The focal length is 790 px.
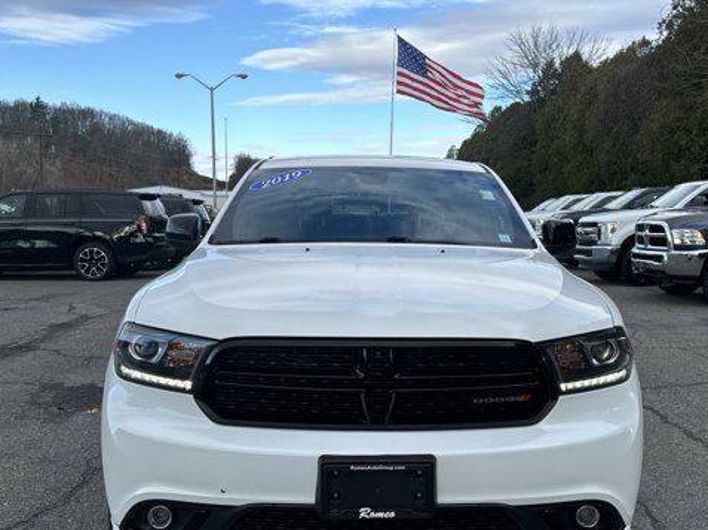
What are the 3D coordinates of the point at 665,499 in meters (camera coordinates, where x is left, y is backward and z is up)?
(-1.59, -3.96, -1.20)

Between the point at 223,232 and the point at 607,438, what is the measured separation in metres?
2.33

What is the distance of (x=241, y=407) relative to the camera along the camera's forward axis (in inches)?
103

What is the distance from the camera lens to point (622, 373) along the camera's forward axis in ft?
9.08

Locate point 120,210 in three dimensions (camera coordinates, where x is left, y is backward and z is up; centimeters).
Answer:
(462, -1598, 109)

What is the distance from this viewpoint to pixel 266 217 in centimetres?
423

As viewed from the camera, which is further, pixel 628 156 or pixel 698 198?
pixel 628 156

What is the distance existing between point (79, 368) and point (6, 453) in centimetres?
248

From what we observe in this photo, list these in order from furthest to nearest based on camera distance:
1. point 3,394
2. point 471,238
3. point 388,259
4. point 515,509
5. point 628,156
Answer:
point 628,156
point 3,394
point 471,238
point 388,259
point 515,509

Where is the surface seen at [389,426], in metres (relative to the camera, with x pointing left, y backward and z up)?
(-0.12, -2.56, -0.53)

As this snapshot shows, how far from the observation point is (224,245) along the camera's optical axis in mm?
3974

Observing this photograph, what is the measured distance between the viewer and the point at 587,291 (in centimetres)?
318

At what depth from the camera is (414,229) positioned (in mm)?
4081

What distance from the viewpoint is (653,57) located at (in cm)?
3188

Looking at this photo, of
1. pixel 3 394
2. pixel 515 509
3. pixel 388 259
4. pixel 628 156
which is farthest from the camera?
pixel 628 156

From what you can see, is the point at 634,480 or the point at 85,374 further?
the point at 85,374

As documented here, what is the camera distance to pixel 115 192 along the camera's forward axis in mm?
16061

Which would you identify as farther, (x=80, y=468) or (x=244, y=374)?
(x=80, y=468)

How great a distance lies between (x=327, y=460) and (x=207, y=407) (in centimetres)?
45

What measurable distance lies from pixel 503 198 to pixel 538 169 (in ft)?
176

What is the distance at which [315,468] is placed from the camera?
246 centimetres

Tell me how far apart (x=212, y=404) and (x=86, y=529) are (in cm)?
150

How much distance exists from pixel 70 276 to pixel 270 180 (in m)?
13.4
